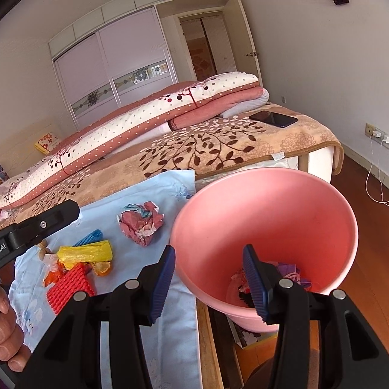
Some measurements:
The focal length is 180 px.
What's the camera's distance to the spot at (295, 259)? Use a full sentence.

From the lens, the spot at (295, 259) is about 308 mm away.

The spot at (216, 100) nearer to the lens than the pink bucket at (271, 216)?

no

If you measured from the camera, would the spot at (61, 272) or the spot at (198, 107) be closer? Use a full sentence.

Of the spot at (61, 272) and the spot at (198, 107), the shallower in depth is the spot at (61, 272).

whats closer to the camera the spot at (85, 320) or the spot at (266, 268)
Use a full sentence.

From the camera's viewpoint, the closer of the spot at (85, 320) and the spot at (266, 268) is the spot at (85, 320).

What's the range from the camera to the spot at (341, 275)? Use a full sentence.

From where the picture was taken, the spot at (341, 275) is about 106 mm away.

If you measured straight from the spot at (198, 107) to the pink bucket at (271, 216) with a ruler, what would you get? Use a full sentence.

The pink bucket at (271, 216) lies at a distance from the spot at (198, 107) of about 468 mm.

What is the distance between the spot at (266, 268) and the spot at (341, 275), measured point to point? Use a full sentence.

The estimated distance from the spot at (341, 275) to the spot at (266, 268) is 91 mm.

